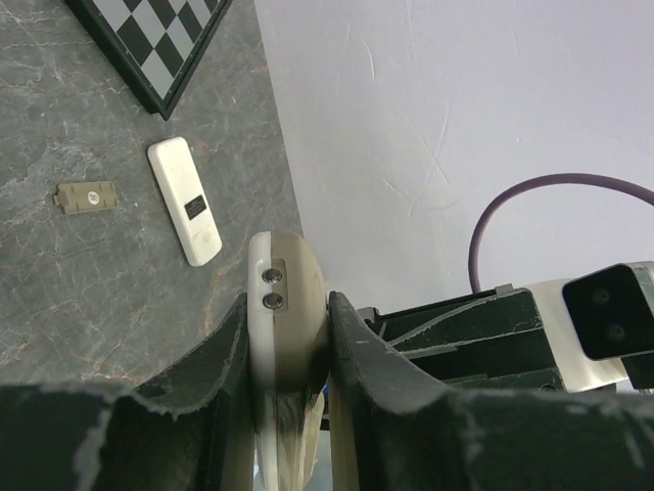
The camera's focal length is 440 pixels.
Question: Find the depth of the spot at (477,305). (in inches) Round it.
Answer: 9 in.

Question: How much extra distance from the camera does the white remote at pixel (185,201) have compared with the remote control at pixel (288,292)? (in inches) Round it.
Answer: 13 in.

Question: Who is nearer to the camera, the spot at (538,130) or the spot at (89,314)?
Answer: The spot at (89,314).

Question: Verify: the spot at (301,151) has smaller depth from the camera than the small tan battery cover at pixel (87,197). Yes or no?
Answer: No.

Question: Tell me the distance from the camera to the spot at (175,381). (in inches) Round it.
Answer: 3 in.

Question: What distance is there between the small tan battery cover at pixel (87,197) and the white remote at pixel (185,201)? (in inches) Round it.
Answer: 4 in.

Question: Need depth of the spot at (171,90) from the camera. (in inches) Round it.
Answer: 17 in.

